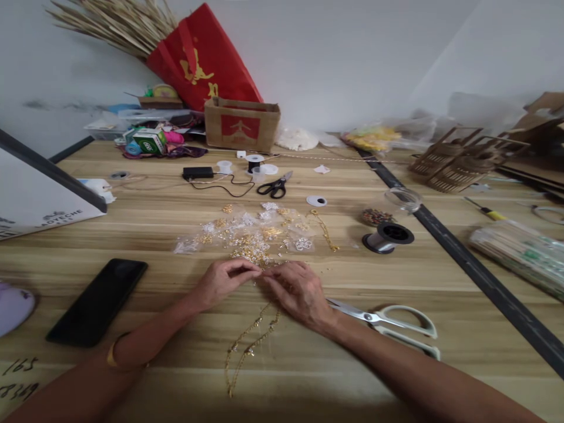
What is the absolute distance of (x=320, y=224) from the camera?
479 millimetres

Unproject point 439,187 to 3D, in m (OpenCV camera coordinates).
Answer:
(0.490, -0.098, 0.679)

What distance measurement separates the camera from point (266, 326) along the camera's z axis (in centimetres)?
28.4

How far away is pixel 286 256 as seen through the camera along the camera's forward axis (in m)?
0.391

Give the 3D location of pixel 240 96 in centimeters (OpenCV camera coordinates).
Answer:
(-16.0, -58.3, 69.7)

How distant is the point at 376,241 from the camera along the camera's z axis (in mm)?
448

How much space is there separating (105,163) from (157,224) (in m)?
0.453

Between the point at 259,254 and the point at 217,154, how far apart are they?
0.557 m

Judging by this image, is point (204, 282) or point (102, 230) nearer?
point (204, 282)

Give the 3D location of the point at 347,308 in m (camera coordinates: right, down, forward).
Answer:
(0.109, 0.220, 0.330)

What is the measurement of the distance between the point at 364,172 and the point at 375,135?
0.282 meters

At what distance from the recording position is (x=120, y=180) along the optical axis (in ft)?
1.650

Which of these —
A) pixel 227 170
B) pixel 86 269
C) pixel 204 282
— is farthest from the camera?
pixel 227 170

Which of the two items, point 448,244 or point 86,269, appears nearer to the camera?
point 86,269

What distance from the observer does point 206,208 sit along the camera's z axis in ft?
1.510

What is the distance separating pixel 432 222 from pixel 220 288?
568 millimetres

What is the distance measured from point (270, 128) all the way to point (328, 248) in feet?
1.865

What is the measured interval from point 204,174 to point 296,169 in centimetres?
32.0

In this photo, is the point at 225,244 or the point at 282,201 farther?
the point at 282,201

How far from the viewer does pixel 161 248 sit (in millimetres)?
351

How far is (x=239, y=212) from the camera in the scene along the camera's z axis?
0.466 metres

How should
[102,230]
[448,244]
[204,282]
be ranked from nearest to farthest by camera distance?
[204,282]
[102,230]
[448,244]

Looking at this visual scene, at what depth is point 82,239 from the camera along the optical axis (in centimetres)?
33.7
